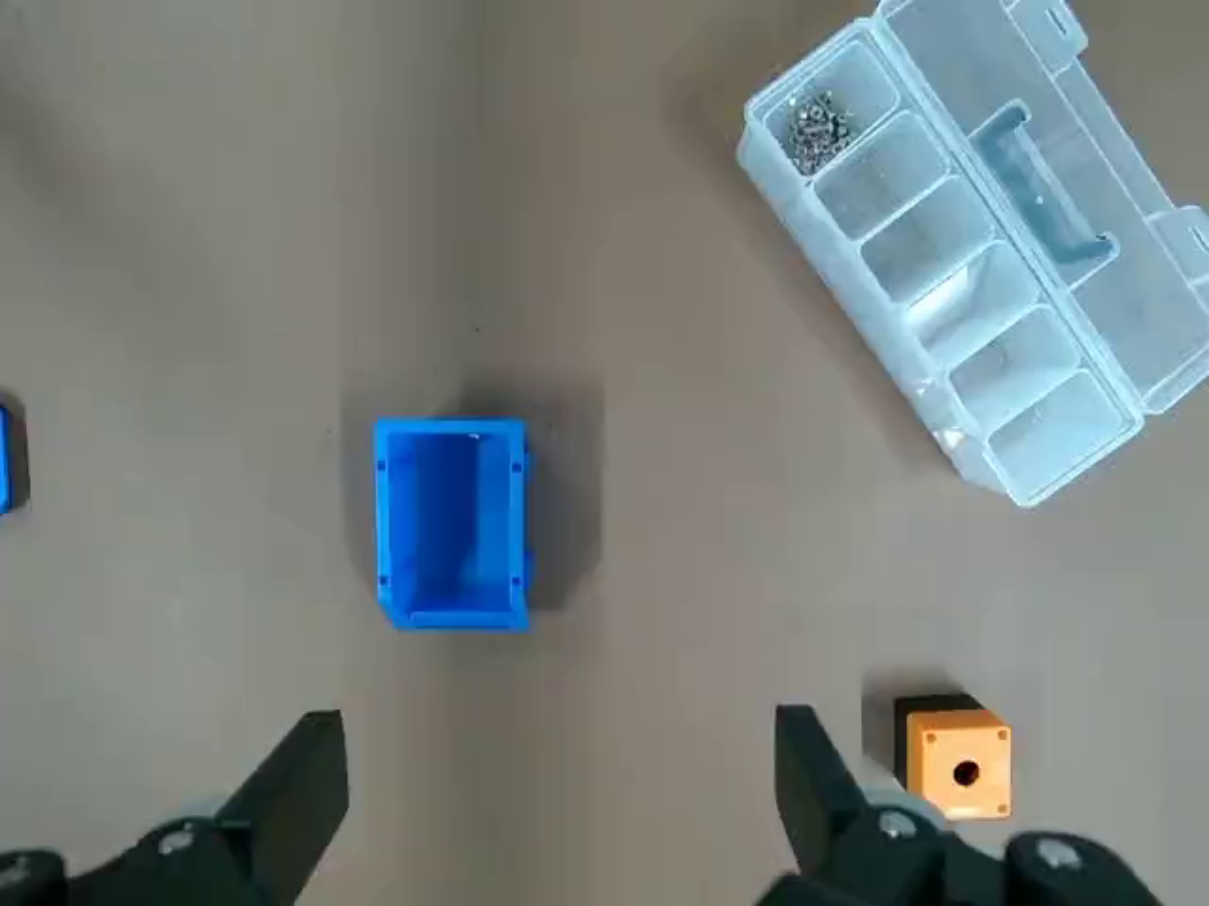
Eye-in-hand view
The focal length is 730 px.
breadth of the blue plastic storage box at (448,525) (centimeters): 11.5
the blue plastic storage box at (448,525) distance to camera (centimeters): 63.5
